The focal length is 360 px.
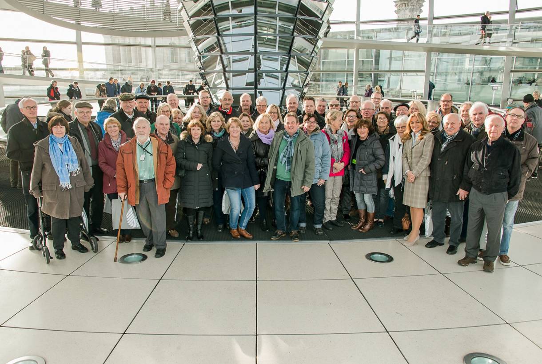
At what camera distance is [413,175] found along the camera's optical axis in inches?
197

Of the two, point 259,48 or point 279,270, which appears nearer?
point 279,270

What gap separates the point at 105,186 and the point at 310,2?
7.27 metres

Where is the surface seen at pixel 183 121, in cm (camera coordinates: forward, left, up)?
(565, 138, 96)

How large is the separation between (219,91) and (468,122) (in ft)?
23.9

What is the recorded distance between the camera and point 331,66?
27.8 meters

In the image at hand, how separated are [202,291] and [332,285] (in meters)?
1.42

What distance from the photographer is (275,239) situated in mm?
5332

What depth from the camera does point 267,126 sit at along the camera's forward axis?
5.40m

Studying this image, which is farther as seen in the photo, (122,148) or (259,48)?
(259,48)

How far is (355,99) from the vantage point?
7289 mm

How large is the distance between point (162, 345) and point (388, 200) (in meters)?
4.24

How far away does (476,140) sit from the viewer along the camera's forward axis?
461 cm

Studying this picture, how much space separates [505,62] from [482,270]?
75.6 feet

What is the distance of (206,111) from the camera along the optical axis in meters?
7.46

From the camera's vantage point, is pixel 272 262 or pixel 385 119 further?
pixel 385 119

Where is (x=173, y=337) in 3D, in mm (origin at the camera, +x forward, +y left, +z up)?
(3039, 823, -1318)

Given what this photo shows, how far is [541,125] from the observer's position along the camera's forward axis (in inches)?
346

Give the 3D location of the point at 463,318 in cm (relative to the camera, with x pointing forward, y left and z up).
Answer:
(335, -180, -128)

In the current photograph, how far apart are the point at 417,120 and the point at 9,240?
6.05m

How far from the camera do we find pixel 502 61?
73.9ft

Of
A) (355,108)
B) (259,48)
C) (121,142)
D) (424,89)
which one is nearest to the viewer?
(121,142)

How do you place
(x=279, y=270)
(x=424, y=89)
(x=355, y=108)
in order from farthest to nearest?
(x=424, y=89) > (x=355, y=108) > (x=279, y=270)
